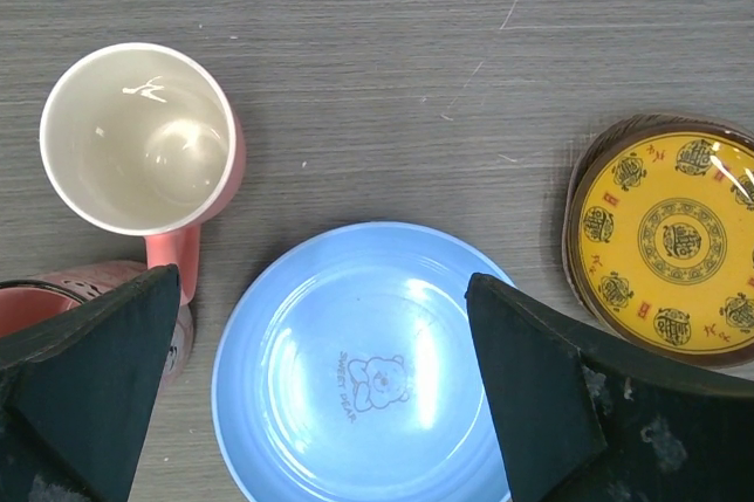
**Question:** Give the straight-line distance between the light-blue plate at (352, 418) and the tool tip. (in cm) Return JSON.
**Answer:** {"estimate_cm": 19.8}

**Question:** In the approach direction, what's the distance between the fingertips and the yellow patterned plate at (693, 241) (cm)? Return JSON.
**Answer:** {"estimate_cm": 11.3}

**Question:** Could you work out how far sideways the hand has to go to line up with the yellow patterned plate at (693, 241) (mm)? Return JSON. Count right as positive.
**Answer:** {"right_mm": 233}

